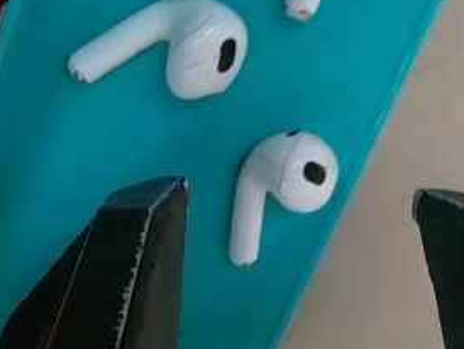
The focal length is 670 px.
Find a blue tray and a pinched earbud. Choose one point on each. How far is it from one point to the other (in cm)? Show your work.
Blue tray: at (53, 143), depth ≈ 12.5 cm
Pinched earbud: at (290, 168), depth ≈ 12.9 cm
Gap across the image ≈ 4.5 cm
Depth gap = 12.9 − 12.5 = 0.4 cm
Total distance = √(gap across the image² + depth gap²) = √(4.5² + 0.4²) = 4.5 cm
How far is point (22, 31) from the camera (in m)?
0.117
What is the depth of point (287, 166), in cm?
12.9
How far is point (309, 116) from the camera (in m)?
0.135
